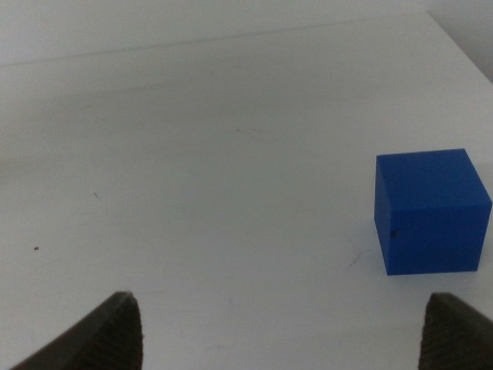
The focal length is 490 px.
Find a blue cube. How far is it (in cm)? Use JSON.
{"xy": [432, 203], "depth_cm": 25.7}
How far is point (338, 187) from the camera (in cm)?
35.7
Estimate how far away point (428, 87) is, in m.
0.458
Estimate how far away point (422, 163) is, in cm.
28.4
